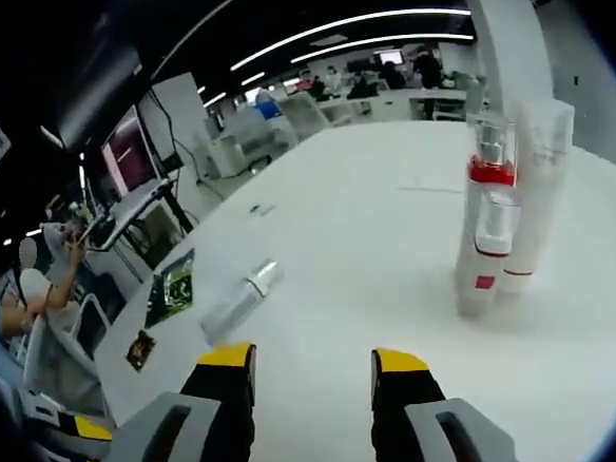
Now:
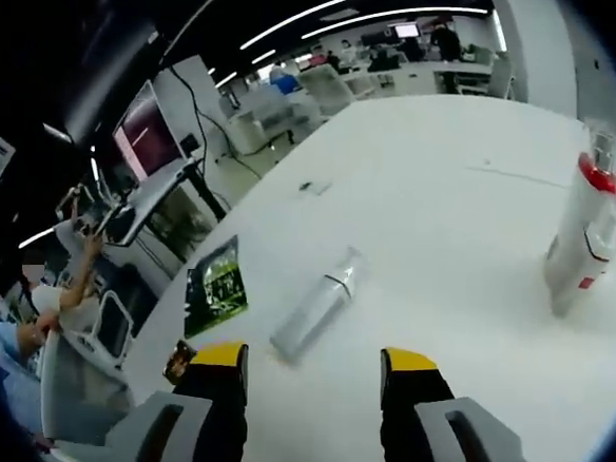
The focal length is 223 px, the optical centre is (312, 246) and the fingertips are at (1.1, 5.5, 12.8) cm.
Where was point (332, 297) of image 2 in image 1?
[245, 293]
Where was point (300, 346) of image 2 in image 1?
[218, 331]
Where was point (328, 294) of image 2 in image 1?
[242, 291]
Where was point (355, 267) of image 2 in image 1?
[268, 272]
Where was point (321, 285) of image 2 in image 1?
[239, 285]
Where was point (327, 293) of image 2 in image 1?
[241, 290]
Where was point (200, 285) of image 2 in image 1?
[161, 287]
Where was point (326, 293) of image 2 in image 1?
[240, 290]
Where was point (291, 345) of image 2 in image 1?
[212, 330]
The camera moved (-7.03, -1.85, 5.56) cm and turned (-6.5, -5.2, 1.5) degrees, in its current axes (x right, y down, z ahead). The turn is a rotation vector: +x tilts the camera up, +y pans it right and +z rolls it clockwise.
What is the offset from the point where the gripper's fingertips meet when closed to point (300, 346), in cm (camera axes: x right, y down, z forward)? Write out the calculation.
In image 1: (218, 331)
Lens distortion: too large to triangulate
Depth ≈ 18.0 cm
Right of the camera ≈ -1.0 cm
Down from the camera ≈ 8.7 cm
Offset = (right, down, depth) - fingertips = (-1.0, 8.7, 18.0) - (1.1, 5.5, 12.8) = (-2.1, 3.2, 5.2) cm
Between the fingers? no
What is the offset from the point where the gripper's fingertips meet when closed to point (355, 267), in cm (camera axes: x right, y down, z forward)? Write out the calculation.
In image 1: (268, 272)
Lens distortion: small
Without the rotation = (268, 272) rotated by (6.5, 5.2, -1.5) degrees = (289, 247)
Shift in x = 289 - 355 = -66 px
Pixels from centre = 289 - 312 = -23 px
Depth = (focal length * move right - pixels from centre * move ahead) / shift = (223 * (-7.03) - (-23) * 5.56) / (-66) = (-1567.69 - (-127.88)) / (-66) = -1439.81 / (-66) = 21.8 cm
Right of the camera ≈ 4.4 cm
Down from the camera ≈ 2.1 cm
Offset = (right, down, depth) - fingertips = (4.4, 2.1, 21.8) - (1.1, 5.5, 12.8) = (3.3, -3.4, 9.0) cm
Between the fingers? no
